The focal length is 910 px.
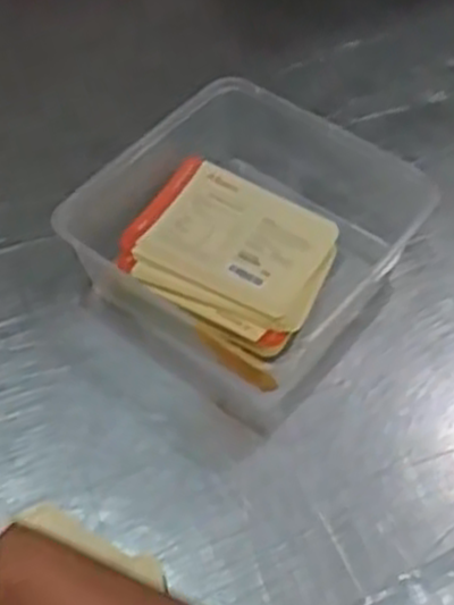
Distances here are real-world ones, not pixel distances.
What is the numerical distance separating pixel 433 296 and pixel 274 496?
0.601 feet

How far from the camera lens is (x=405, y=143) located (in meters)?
0.719

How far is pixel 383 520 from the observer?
0.548m

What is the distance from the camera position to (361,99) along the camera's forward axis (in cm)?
74.0

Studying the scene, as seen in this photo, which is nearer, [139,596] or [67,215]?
[139,596]

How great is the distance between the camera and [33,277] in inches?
25.43

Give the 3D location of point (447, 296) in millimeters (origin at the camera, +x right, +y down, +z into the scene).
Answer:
(155, -4, 636)

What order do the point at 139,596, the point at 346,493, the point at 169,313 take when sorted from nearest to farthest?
the point at 139,596 < the point at 346,493 < the point at 169,313

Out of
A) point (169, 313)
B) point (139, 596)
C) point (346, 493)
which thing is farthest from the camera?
point (169, 313)

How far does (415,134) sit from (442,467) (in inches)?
11.24

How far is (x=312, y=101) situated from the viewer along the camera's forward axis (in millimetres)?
740

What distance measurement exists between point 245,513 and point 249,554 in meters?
0.025

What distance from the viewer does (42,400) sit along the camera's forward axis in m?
0.596

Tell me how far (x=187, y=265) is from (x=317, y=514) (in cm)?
18.6

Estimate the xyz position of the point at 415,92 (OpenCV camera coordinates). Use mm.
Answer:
(157, -175, 746)

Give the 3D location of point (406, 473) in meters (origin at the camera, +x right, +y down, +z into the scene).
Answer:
(0.111, 0.105, 0.565)

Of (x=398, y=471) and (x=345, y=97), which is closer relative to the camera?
(x=398, y=471)

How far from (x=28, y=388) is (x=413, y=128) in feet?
1.202

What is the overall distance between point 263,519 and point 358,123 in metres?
0.336

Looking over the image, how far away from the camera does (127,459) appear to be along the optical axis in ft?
1.896

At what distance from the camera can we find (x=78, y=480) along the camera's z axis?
1.864 feet

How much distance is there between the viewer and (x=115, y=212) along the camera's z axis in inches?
25.73

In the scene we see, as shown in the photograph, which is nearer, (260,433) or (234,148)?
(260,433)
